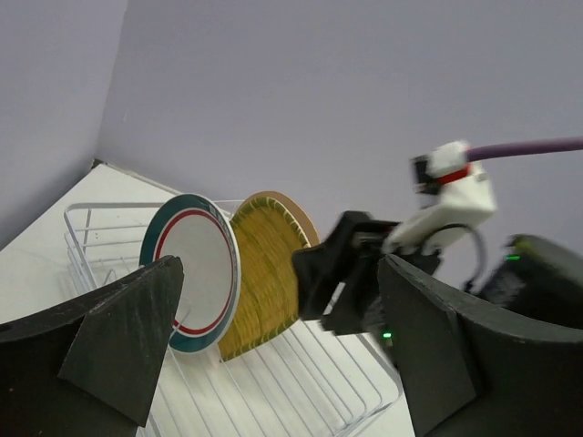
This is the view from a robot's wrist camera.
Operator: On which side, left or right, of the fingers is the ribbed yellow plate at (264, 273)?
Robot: left
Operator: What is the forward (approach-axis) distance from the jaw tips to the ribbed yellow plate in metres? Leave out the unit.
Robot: 0.165
